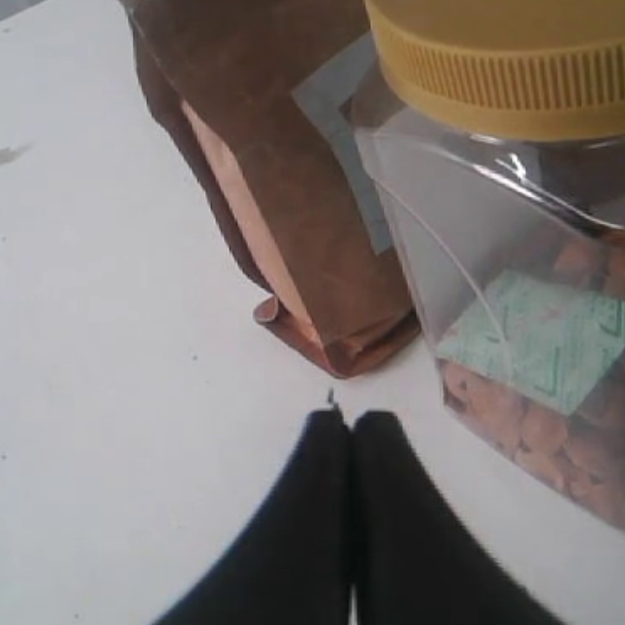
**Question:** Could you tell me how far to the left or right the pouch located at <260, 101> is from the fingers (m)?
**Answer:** 0.026 m to the left

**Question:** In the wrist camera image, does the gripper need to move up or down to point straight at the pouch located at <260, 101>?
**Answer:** up

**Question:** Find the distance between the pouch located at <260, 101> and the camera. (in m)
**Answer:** approx. 0.240 m

